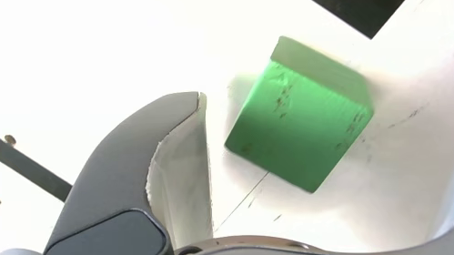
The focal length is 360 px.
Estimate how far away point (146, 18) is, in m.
0.167
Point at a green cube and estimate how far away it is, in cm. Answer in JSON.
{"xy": [301, 115], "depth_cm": 12.3}
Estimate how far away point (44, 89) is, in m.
0.204
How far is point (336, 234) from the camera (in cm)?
19.0
